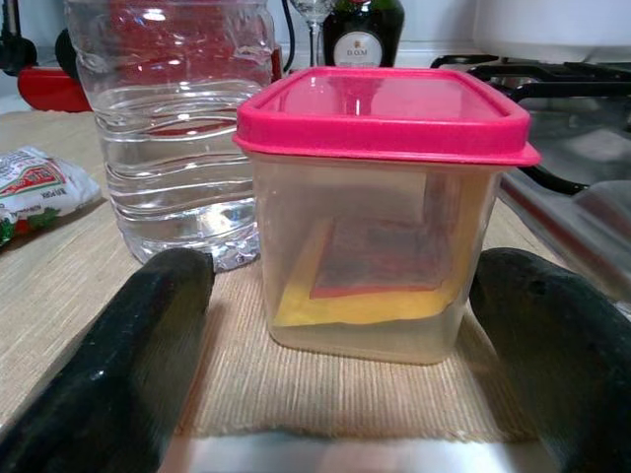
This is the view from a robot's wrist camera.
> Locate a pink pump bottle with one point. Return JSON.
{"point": null}
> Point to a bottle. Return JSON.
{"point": [177, 128]}
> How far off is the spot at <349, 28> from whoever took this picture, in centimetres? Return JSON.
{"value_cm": 42.2}
